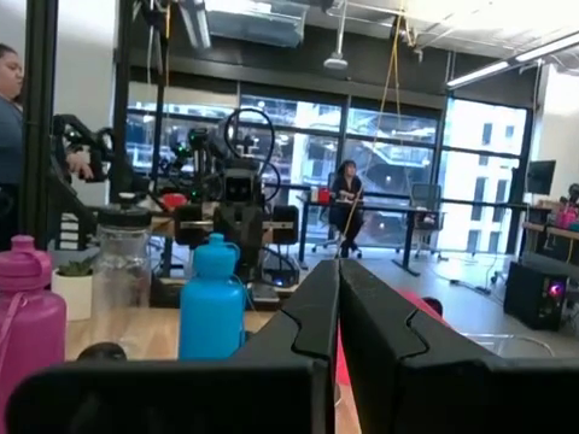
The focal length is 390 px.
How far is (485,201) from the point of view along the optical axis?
495.0cm

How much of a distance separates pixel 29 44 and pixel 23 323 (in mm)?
531

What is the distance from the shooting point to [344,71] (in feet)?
15.344

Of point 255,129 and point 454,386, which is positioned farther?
point 255,129

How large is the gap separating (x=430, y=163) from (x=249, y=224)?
473.3 centimetres

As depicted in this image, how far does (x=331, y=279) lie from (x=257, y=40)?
4900mm

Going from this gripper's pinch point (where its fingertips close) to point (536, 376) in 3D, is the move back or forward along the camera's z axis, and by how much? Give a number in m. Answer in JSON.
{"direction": "back", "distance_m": 0.075}

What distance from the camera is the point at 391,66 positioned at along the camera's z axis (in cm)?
470.7

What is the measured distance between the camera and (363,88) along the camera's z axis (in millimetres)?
4731

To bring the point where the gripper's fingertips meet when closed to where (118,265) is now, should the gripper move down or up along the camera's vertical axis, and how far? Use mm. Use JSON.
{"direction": "down", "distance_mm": 46}

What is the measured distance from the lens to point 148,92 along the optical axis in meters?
4.439

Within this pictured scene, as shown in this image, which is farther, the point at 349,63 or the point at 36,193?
the point at 349,63

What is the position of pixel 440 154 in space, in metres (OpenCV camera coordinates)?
(1.918, -0.786, 4.872)

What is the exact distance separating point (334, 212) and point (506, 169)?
2383 millimetres

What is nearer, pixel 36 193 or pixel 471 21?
pixel 36 193

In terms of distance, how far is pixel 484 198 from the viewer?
4977 millimetres

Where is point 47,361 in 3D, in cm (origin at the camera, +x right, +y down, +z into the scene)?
(-21.9, 13.1, 36.5)

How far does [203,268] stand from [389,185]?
466.1 centimetres

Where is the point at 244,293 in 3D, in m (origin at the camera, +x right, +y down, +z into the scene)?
(-0.053, 0.092, 0.475)

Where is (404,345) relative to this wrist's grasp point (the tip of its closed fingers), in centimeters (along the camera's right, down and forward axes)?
(0.3, 0.3, -4.7)

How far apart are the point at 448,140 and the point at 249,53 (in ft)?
8.738

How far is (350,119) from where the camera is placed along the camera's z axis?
15.690ft

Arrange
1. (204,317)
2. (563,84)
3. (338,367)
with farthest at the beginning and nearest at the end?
(563,84), (338,367), (204,317)

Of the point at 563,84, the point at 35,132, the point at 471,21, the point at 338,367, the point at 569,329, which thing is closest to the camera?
the point at 338,367

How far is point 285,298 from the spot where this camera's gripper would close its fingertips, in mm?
730

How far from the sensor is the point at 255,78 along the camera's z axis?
15.259ft

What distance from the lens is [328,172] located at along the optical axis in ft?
15.886
